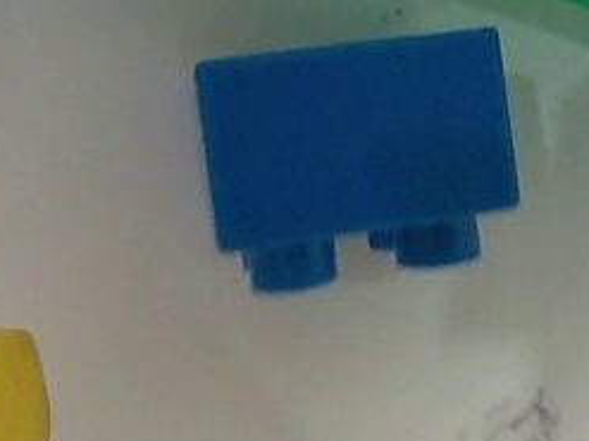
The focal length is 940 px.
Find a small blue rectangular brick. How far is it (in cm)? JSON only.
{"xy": [354, 139], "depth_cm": 9.6}
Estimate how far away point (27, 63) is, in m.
0.119
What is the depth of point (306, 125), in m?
0.095
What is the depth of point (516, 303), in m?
0.128
